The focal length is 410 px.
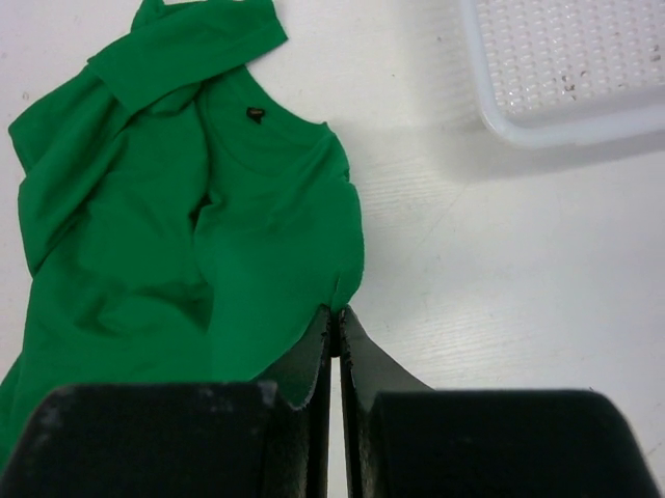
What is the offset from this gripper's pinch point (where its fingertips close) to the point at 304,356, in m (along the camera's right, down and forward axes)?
(-0.007, 0.006, -0.053)

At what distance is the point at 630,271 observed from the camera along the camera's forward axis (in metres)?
0.387

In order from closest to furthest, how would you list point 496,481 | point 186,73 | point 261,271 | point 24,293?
point 496,481
point 261,271
point 186,73
point 24,293

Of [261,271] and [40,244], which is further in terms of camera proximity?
[40,244]

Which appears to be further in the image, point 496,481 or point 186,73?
point 186,73

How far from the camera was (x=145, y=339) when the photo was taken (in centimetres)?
39.0

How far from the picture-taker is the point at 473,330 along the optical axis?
399mm

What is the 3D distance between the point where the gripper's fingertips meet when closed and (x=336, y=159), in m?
0.254

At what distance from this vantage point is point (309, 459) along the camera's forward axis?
53 millimetres

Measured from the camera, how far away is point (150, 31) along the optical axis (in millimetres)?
364

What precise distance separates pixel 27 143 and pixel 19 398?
24.7 cm

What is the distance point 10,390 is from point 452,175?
485mm

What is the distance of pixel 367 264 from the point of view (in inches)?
15.83

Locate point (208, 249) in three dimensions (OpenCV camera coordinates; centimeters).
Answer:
(-12.5, -0.6, 38.6)

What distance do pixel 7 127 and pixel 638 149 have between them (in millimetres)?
626

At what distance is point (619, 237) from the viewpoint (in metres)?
0.386

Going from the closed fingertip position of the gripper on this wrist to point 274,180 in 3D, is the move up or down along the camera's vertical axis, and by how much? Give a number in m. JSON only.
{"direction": "up", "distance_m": 0.091}

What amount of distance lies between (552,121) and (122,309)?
0.448 m

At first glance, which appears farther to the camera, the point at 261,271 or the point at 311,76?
the point at 311,76

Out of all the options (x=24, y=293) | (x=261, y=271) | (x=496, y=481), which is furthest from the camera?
(x=24, y=293)

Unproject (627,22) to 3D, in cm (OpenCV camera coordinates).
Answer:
(26.5, -21.7, 37.5)

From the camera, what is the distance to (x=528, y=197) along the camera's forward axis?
0.390m

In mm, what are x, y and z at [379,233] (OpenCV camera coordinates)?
(38, -21, 399)

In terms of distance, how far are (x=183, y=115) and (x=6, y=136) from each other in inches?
7.62

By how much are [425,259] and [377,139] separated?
12.6cm

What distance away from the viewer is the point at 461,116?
390mm

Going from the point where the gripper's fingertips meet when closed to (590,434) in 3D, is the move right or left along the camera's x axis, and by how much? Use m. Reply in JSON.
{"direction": "right", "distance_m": 0.021}
